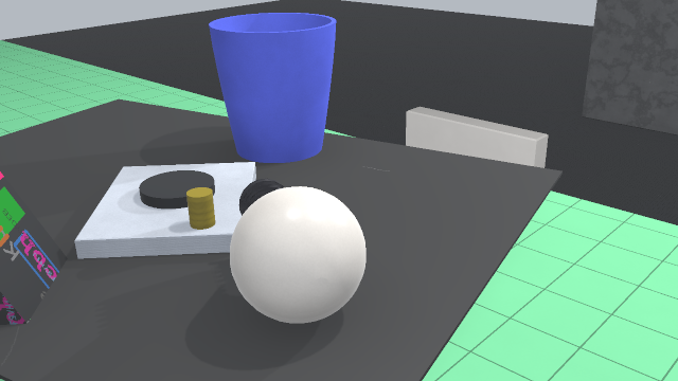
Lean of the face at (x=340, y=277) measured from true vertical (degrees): 2
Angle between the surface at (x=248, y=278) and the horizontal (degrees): 88
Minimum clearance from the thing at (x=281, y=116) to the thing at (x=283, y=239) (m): 0.121
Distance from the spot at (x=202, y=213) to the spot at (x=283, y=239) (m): 0.100
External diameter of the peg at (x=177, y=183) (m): 0.043
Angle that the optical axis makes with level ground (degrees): 23
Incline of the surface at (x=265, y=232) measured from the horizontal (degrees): 47
